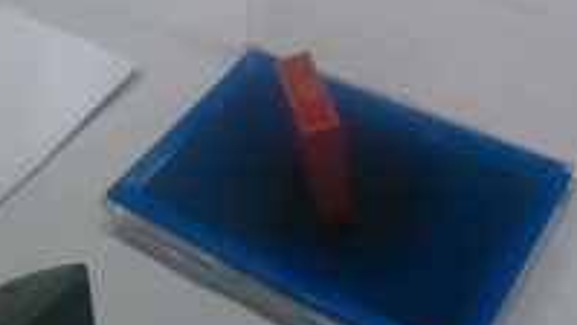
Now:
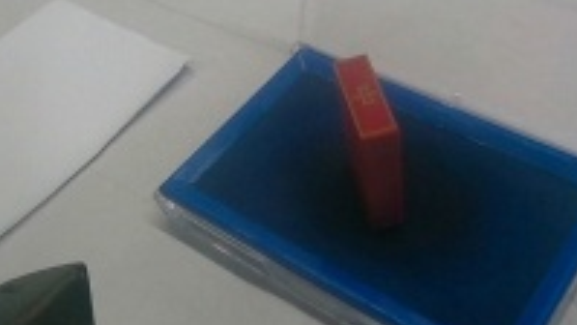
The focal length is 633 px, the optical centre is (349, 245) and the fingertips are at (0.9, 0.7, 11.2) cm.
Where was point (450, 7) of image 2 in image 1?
[395, 6]
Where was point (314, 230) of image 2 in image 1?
[264, 230]
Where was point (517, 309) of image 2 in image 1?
[466, 300]
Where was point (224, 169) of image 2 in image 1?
[173, 172]
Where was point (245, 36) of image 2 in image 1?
[193, 40]
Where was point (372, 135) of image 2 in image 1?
[314, 130]
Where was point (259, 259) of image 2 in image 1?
[210, 262]
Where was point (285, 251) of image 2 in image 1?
[236, 252]
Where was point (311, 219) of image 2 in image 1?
[261, 218]
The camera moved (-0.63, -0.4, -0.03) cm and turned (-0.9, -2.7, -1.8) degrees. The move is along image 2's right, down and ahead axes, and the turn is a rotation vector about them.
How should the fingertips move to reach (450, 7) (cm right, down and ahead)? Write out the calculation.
Match in image 1: (395, 6)
Lens distortion: small
Without the rotation = (395, 6) rotated by (0.9, 2.7, 1.8) degrees = (433, -5)
Parallax in x = 433 − 450 = -17 px
Pixels from centre = 433 − 349 = 84 px
Depth = (focal length × move right − pixels from centre × move ahead) ÷ parallax = (633 × (-0.63) − 84 × (-0.03)) ÷ (-17) = (-398.79 − (-2.52)) ÷ (-17) = -396.27 ÷ (-17) = 23.3 cm
Right of the camera = (x − centre x) × depth ÷ focal length = (450 − 349) × 23.3 ÷ 633 = 3.7 cm
Down from the camera = (y − centre y) × depth ÷ focal length = (7 − 245) × 23.3 ÷ 633 = -8.8 cm
Offset = (right, down, depth) − fingertips = (3.7, -8.8, 23.3) − (0.9, 0.7, 11.2) = (2.8, -9.5, 12.1) cm
Between the fingers? no
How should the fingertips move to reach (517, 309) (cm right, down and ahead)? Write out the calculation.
Match in image 1: (466, 300)
Lens distortion: small
Without the rotation = (466, 300) rotated by (0.9, 2.7, 1.8) degrees = (495, 295)
Parallax in x = 495 − 517 = -22 px
Pixels from centre = 495 − 349 = 146 px
Depth = (focal length × move right − pixels from centre × move ahead) ÷ parallax = (633 × (-0.63) − 146 × (-0.03)) ÷ (-22) = (-398.79 − (-4.38)) ÷ (-22) = -394.41 ÷ (-22) = 17.9 cm
Right of the camera = (x − centre x) × depth ÷ focal length = (517 − 349) × 17.9 ÷ 633 = 4.8 cm
Down from the camera = (y − centre y) × depth ÷ focal length = (309 − 245) × 17.9 ÷ 633 = 1.8 cm
Offset = (right, down, depth) − fingertips = (4.8, 1.8, 17.9) − (0.9, 0.7, 11.2) = (3.9, 1.1, 6.7) cm
Between the fingers? no
